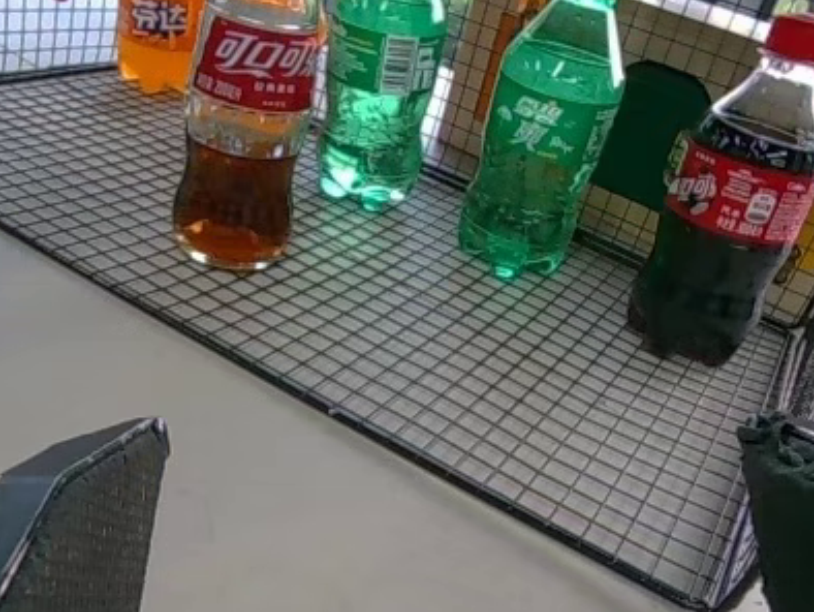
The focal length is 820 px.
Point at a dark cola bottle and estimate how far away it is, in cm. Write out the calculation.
Position in the image: (728, 205)
Opposite edges: (672, 155), (806, 216)
Size in the image = √((806 - 672)² + (216 - 155)²) = 147 px
True size ≈ 6.4 cm
Depth = focal length × true size / size in the image = 820 × 6.4 / 147 = 35.7 cm
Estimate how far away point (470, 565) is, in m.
0.247
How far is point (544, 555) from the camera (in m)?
0.257
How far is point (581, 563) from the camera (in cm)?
25.8
